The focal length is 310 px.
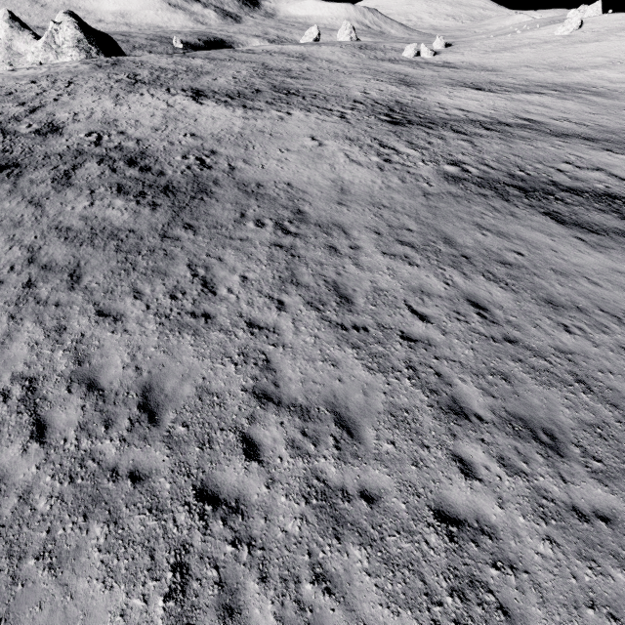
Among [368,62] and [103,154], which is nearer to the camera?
[103,154]

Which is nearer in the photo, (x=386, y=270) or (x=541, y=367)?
(x=541, y=367)

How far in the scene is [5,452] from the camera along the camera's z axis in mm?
5738

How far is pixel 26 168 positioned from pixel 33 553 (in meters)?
18.0

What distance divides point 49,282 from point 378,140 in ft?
70.0

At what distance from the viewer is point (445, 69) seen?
5375 centimetres

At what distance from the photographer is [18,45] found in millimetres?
46250

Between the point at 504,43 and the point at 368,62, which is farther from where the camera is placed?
the point at 504,43

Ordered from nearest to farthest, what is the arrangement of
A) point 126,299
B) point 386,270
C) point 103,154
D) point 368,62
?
1. point 126,299
2. point 386,270
3. point 103,154
4. point 368,62

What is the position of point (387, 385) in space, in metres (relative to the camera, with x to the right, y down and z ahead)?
(1.73, 1.68, 7.23)

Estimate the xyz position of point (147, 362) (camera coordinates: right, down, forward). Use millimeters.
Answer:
(-3867, 1182, 7344)

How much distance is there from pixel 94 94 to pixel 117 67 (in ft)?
53.9

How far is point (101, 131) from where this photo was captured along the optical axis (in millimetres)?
20406

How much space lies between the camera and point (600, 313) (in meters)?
9.49

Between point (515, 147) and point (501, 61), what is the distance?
52.9m

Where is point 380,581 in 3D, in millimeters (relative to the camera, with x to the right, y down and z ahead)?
(1017, 4032, 4684)

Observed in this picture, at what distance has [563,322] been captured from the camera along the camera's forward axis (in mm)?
9117

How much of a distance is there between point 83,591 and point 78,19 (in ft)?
247

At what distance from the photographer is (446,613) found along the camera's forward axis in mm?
4465

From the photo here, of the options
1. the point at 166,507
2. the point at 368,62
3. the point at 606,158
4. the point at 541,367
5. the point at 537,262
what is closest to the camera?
the point at 166,507

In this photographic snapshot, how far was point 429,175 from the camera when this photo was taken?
1755 cm

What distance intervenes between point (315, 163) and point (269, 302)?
12236 mm

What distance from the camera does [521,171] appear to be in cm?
1888
